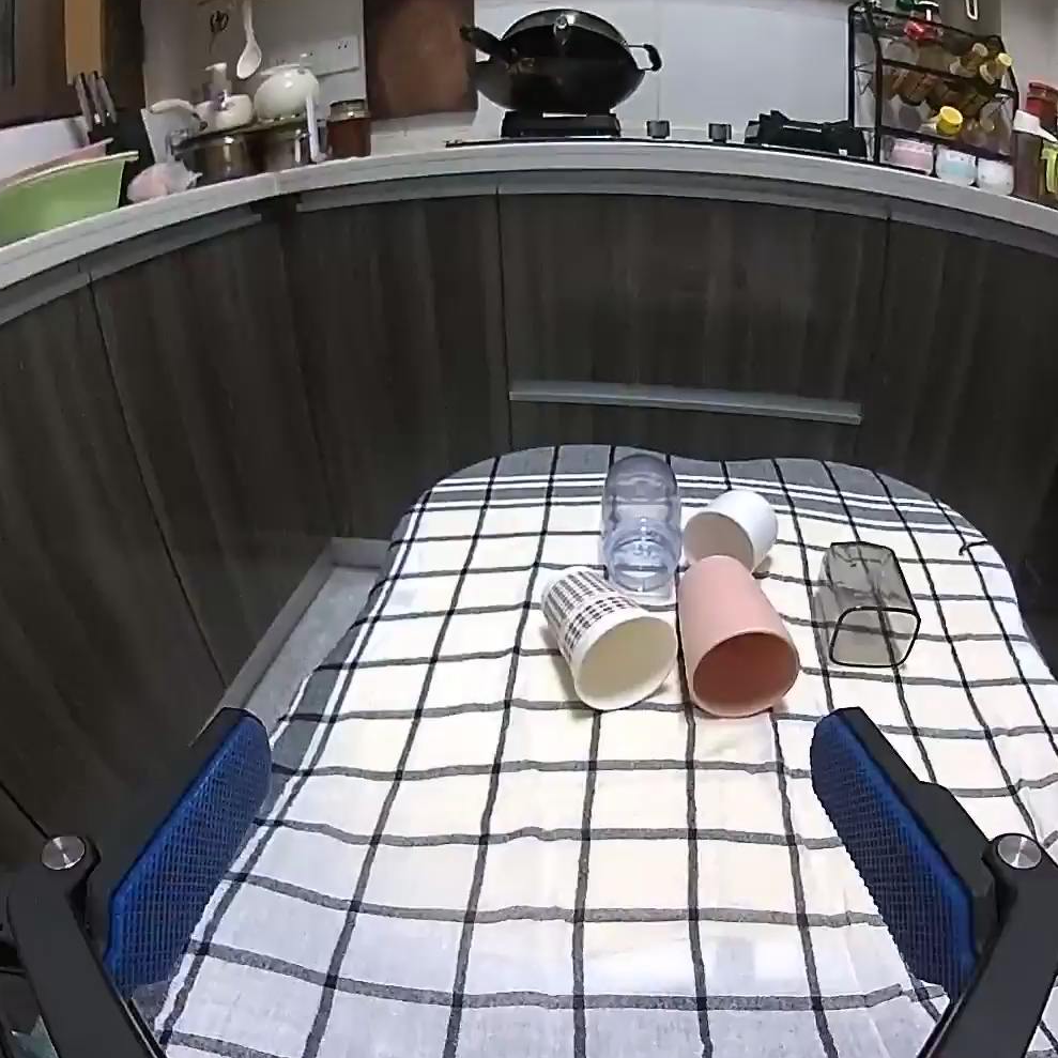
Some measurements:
With the gripper fingers opening to 100 millimeters, is the white cup at x=622, y=648 too wide to fit between them? Answer: No.
The pink cup at x=740, y=658 doesn't move. Which direction in the frame, up or down, does the checked cloth at x=508, y=933 have to travel to reach it? Answer: Up.
Is the checked cloth at x=508, y=933 to the left or right of the pink cup at x=740, y=658 in the image? Answer: Left.
Which way in the image, up or down, should the robot move the white cup at x=622, y=648 to put it at the checked cloth at x=508, y=933? Answer: Down.
